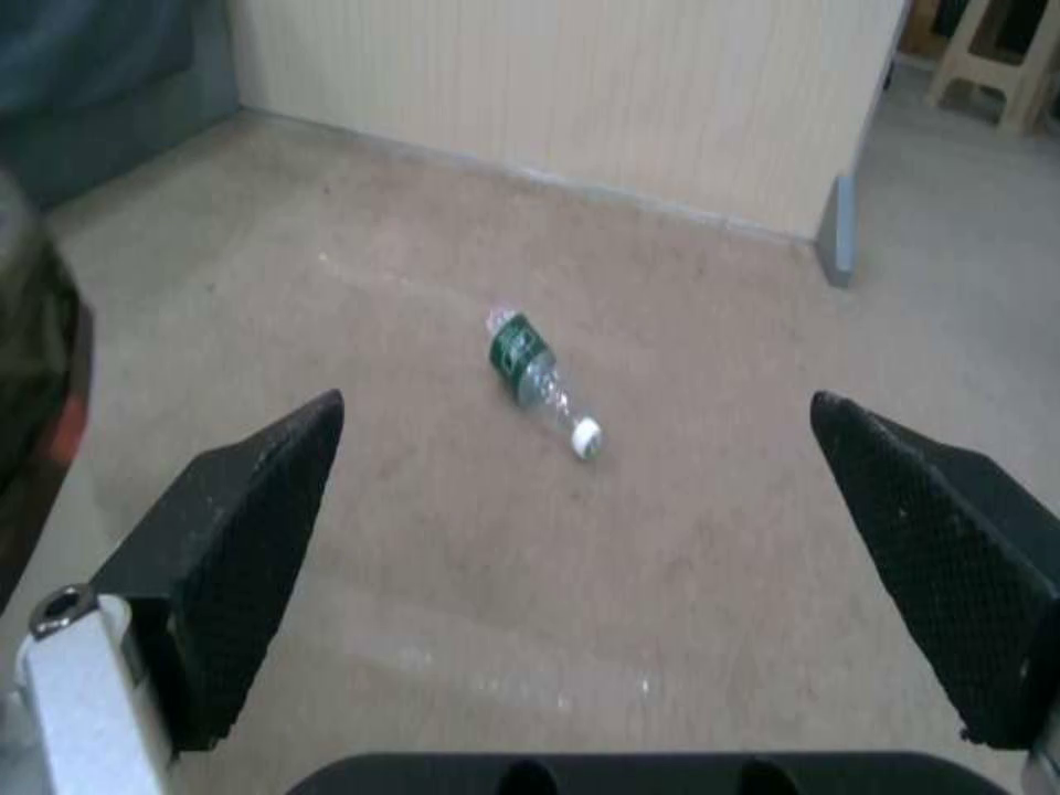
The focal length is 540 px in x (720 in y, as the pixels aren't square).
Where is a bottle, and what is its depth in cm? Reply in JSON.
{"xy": [520, 354], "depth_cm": 58.8}
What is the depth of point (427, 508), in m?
0.502
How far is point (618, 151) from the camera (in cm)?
110.5
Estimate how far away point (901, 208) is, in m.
1.324
